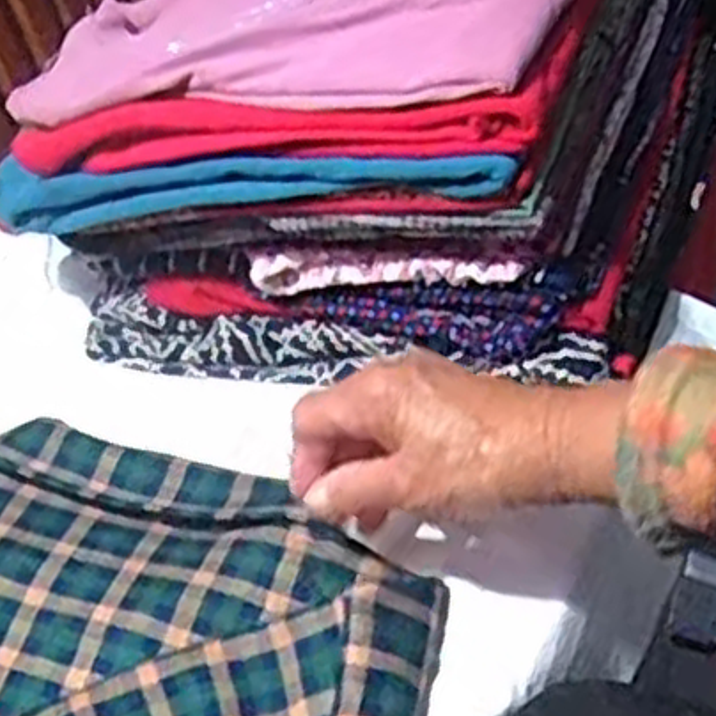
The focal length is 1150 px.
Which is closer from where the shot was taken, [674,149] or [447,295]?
[447,295]

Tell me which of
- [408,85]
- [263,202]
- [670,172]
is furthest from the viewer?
[670,172]

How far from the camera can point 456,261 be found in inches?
22.28

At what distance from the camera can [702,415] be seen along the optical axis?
41.7 centimetres

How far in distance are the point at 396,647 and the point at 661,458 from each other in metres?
0.147

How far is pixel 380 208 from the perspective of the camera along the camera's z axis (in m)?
0.543

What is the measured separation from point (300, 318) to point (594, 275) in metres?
0.160

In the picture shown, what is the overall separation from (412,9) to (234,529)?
26.2 centimetres

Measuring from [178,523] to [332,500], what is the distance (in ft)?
0.334

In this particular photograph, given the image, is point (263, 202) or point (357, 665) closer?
point (357, 665)

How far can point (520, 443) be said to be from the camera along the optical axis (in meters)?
0.441

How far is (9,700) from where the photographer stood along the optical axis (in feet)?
1.639

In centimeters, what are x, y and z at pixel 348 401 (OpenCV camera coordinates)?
(-0.4, 1.8, 47.6)

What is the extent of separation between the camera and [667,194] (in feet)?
2.162

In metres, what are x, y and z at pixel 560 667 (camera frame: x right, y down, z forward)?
(0.086, 0.131, 0.503)

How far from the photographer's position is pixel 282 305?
62.3 centimetres

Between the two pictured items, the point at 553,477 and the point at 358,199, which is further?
the point at 358,199

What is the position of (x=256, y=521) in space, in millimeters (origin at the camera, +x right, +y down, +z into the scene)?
(-48, 77, 548)

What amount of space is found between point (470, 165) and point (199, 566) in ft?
0.730

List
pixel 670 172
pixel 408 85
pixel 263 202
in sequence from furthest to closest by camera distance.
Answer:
pixel 670 172, pixel 263 202, pixel 408 85

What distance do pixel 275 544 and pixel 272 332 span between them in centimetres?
14.4

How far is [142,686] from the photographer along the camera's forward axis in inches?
19.16

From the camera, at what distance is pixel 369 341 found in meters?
0.616
